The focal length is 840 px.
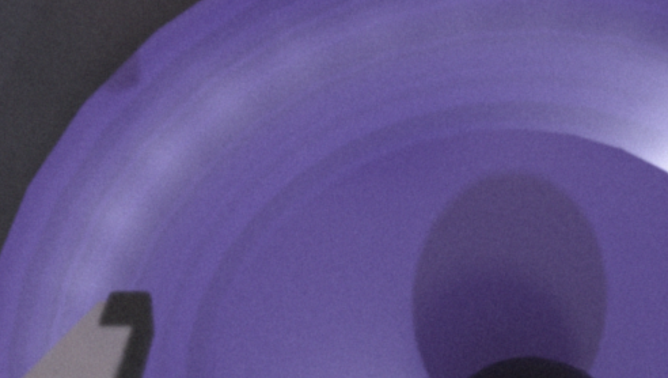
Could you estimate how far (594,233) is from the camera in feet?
0.564

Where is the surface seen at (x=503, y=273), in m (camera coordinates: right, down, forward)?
(0.035, 0.017, 0.174)

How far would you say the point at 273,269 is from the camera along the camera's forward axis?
0.172 metres

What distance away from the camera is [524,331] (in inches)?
7.06

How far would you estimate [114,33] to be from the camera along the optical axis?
0.157 m

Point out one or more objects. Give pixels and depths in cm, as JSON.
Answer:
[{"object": "plate", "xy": [458, 182], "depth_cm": 16.7}]

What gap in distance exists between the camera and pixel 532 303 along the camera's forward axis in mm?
177

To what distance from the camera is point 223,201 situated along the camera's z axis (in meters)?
0.161

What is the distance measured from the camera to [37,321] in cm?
15.8

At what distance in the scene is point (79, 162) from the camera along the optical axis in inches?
5.70

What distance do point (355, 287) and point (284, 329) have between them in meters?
0.018

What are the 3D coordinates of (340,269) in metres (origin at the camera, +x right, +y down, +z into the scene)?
(0.001, 0.017, 0.172)
